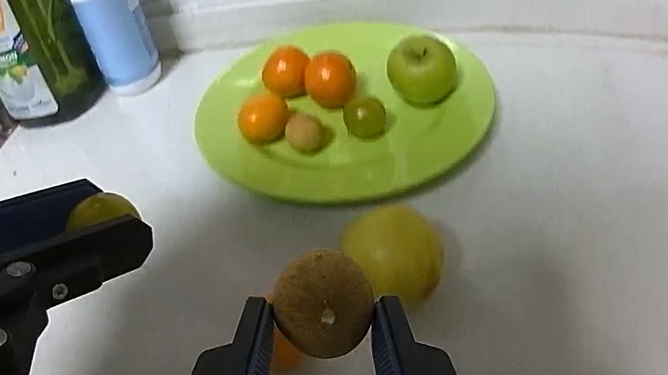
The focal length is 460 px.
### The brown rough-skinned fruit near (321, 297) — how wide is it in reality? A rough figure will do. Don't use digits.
Twenty-seven millimetres.

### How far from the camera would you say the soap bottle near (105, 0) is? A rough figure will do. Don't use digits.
Three hundred fifty millimetres.

